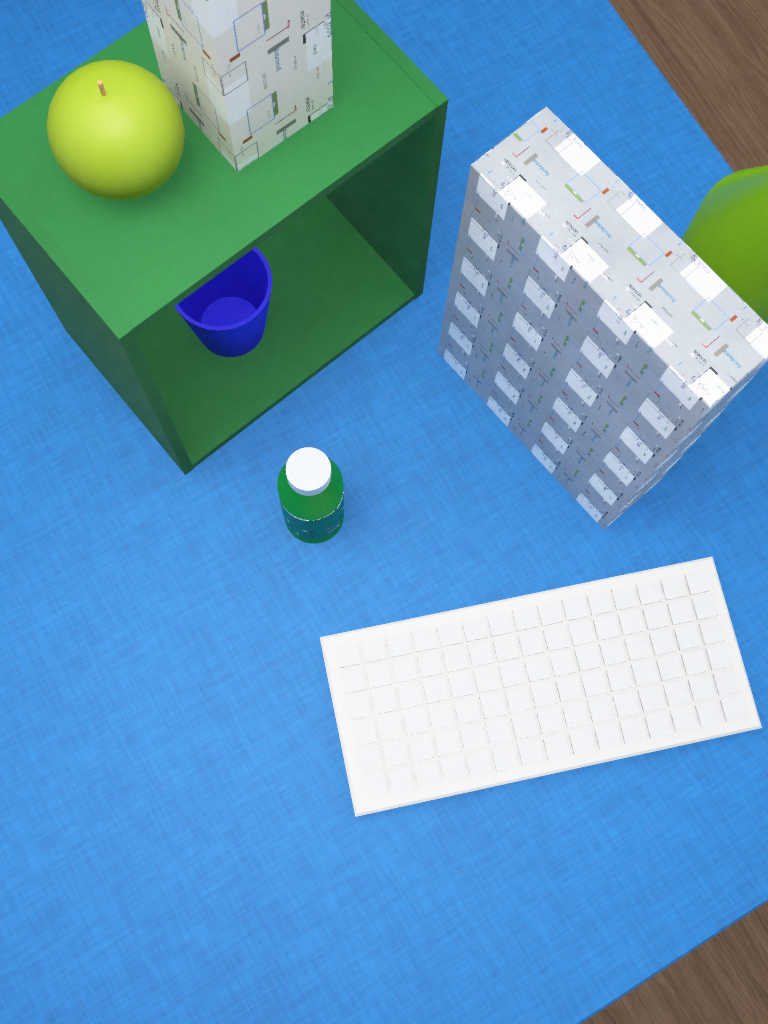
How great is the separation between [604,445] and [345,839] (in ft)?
1.089

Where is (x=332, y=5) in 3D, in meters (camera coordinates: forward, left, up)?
(0.699, 0.031, 0.304)

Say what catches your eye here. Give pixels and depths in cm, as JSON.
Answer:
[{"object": "box", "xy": [589, 319], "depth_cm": 67.0}, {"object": "keyboard", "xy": [536, 685], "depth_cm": 84.2}]

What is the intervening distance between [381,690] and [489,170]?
374mm

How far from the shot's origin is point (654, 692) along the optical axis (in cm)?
84.3

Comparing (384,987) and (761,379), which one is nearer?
(384,987)

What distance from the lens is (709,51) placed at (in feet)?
6.692

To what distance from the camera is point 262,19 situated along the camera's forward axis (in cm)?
56.7

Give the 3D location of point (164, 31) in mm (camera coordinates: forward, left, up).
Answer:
(610, 115, 252)

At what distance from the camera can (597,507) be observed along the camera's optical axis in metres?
0.868

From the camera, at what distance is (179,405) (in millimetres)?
899

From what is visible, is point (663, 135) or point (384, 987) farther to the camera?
point (663, 135)

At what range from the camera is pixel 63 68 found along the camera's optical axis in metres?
0.982

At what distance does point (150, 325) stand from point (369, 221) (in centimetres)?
19.0

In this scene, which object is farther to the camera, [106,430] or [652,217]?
[106,430]

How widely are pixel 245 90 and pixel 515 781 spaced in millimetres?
497

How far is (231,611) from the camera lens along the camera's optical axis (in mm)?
867

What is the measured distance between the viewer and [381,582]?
876mm
